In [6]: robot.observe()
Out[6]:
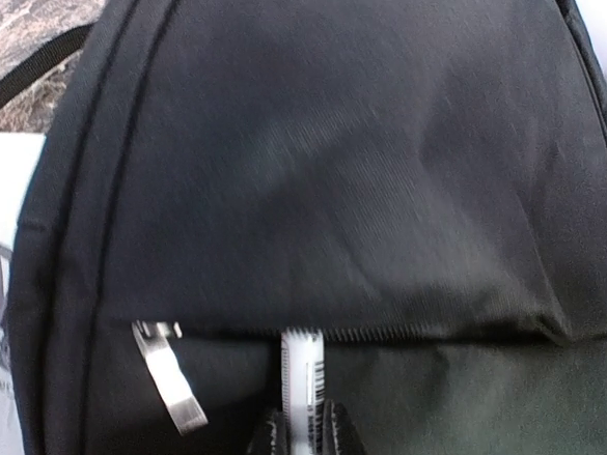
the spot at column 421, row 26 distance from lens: 0.115 m
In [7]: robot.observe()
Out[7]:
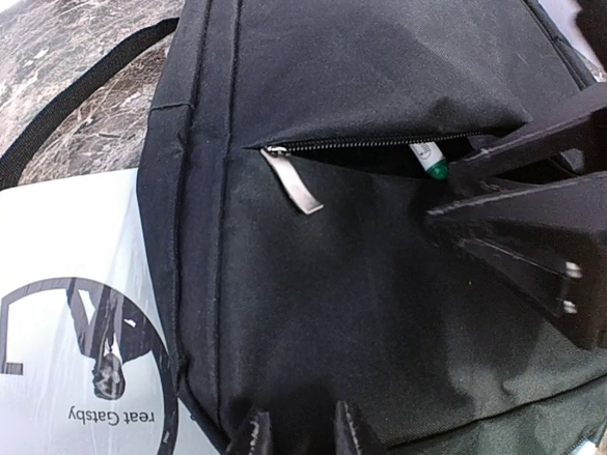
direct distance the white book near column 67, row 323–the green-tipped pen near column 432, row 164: 0.173 m
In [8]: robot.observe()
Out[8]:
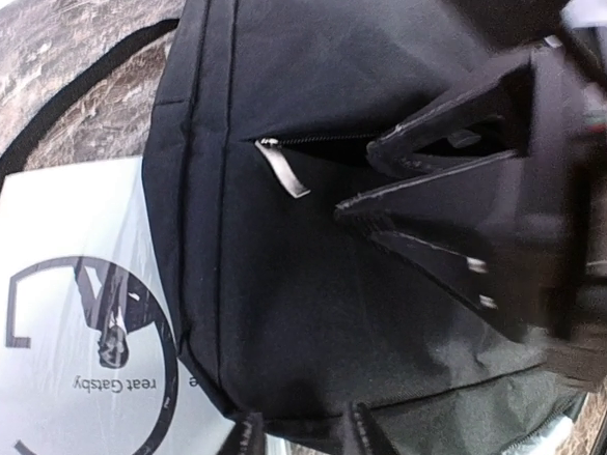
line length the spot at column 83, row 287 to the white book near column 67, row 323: 0.019 m
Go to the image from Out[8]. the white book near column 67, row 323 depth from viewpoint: 0.132 m
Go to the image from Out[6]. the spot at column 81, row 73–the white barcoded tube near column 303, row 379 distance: 0.114 m
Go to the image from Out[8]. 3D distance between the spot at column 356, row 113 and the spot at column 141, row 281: 0.118 m
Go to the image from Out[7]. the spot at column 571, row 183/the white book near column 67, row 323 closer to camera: The spot at column 571, row 183
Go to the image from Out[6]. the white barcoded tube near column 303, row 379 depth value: 0.087 m
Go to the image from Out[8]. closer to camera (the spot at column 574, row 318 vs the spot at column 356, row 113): The spot at column 574, row 318
